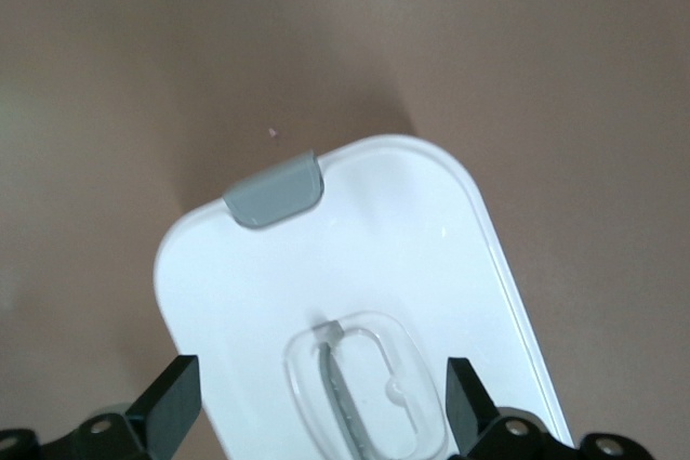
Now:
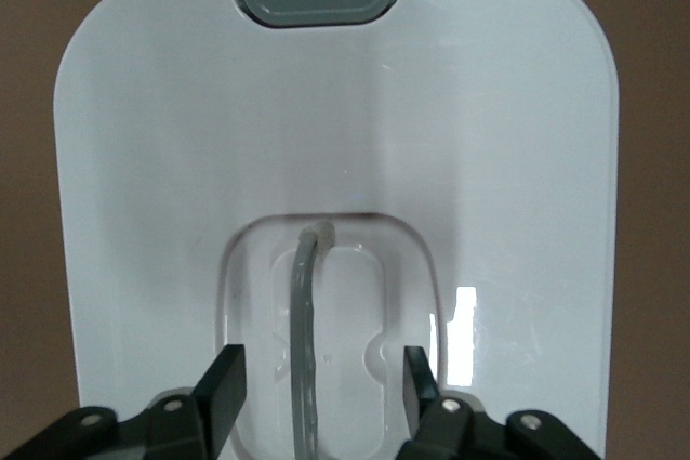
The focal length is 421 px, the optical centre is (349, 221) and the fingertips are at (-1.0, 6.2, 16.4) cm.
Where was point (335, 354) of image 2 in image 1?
[368, 398]
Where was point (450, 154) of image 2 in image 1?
[389, 265]
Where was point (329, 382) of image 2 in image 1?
[370, 415]
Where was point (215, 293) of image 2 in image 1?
[286, 384]
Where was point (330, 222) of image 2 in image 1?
[336, 323]
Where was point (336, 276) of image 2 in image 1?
[351, 353]
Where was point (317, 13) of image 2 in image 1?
[282, 212]
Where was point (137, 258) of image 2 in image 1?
[235, 378]
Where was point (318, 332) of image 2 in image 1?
[353, 389]
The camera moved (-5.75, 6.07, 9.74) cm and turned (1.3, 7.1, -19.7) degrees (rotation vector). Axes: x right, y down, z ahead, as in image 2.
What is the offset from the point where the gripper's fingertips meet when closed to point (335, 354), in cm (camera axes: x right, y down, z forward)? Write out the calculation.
Same point in image 1: (368, 398)
Lens distortion: small
Without the rotation = (368, 398) rotated by (-1.3, -7.1, 19.7) degrees = (253, 398)
Shift in x = 253 - 335 = -82 px
Pixels from centre = 253 - 349 = -96 px
Depth = (focal length * move right - pixels from centre * move ahead) / shift = (421 * (-5.75) - (-96) * 9.74) / (-82) = (-2420.75 - (-935.04)) / (-82) = -1485.71 / (-82) = 18.1 cm
Right of the camera = (x - centre x) * depth / focal length = (335 - 349) * 18.1 / 421 = -0.6 cm
Down from the camera = (y - centre y) * depth / focal length = (354 - 221) * 18.1 / 421 = 5.7 cm
Offset = (right, down, depth) - fingertips = (-0.6, 5.7, 18.1) - (-1.0, 6.2, 16.4) = (0.4, -0.5, 1.7) cm
Would closing now pinch that exact spot? no
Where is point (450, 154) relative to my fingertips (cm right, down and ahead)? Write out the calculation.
Same point in image 1: (389, 265)
Lens distortion: small
Without the rotation = (389, 265) rotated by (-1.3, -7.1, 19.7) degrees = (319, 276)
Shift in x = 319 - 450 = -131 px
Pixels from centre = 319 - 349 = -30 px
Depth = (focal length * move right - pixels from centre * move ahead) / shift = (421 * (-5.75) - (-30) * 9.74) / (-131) = (-2420.75 - (-292.2)) / (-131) = -2128.55 / (-131) = 16.2 cm
Right of the camera = (x - centre x) * depth / focal length = (450 - 349) * 16.2 / 421 = 3.9 cm
Down from the camera = (y - centre y) * depth / focal length = (154 - 221) * 16.2 / 421 = -2.6 cm
Offset = (right, down, depth) - fingertips = (3.9, -2.6, 16.2) - (-1.0, 6.2, 16.4) = (4.9, -8.8, -0.2) cm
Would closing now pinch that exact spot? no
